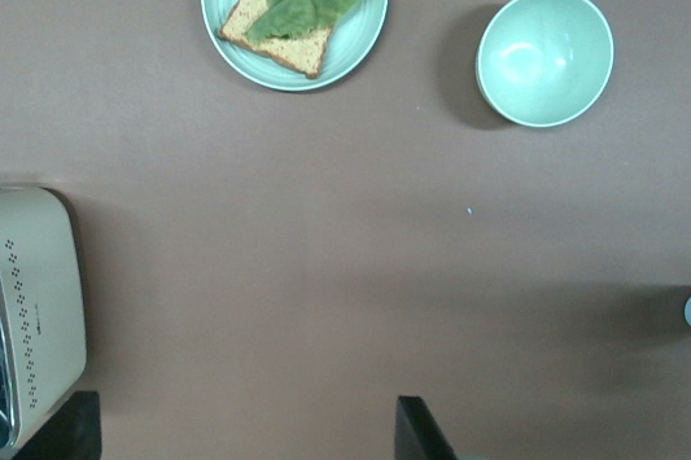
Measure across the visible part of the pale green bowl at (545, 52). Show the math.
Physical size ≈ 13.0 cm
Edge pixels: (477, 57), (612, 57)
Apparent size = 612 - 477 = 135 px
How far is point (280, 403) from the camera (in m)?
0.634
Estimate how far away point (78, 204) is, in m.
0.602
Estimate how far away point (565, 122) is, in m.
0.564
